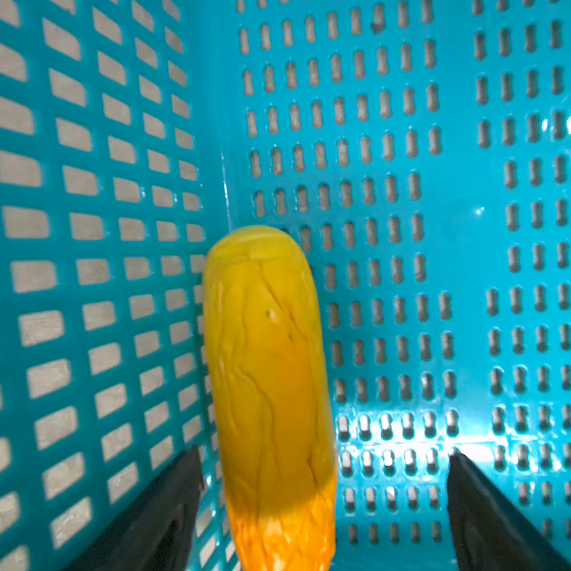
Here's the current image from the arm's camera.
<question>How far are the fingers' ends from the yellow food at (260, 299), in millimeters? Answer in a sentence.</question>
<answer>It's 50 mm.</answer>
